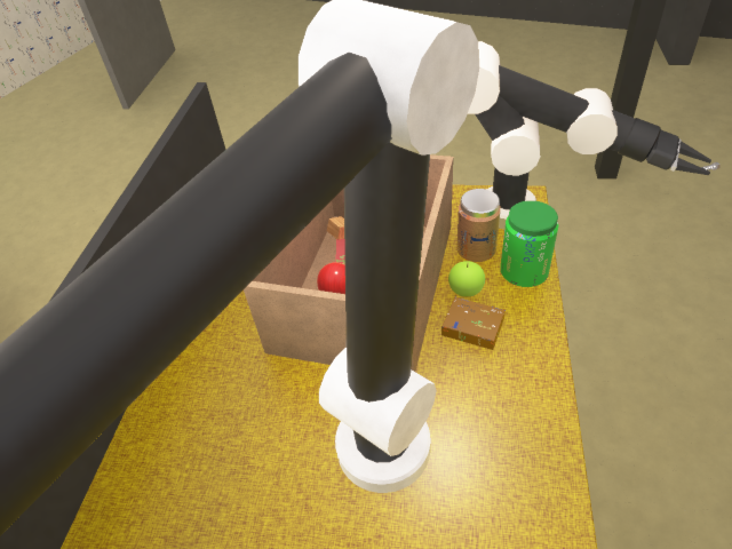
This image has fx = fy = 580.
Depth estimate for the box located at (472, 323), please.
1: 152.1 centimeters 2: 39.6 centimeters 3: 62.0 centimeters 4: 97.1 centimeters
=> 4
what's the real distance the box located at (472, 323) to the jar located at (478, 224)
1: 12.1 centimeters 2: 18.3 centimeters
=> 2
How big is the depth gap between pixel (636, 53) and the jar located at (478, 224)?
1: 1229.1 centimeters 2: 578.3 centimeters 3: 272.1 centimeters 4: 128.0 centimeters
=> 4
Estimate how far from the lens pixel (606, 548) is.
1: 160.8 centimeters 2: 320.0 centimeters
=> 1
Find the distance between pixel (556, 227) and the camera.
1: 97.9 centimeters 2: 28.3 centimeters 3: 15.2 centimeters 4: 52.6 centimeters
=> 1
